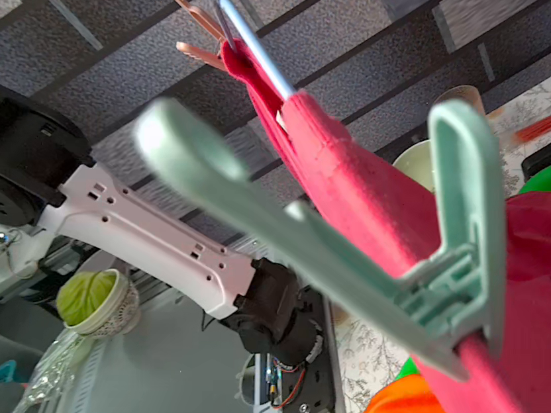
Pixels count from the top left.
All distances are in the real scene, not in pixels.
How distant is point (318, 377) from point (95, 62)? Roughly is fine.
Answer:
approx. 52 centimetres
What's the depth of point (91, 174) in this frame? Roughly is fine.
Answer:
approx. 50 centimetres
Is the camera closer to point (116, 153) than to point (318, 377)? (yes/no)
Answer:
no
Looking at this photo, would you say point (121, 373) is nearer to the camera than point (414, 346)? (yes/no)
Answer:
no
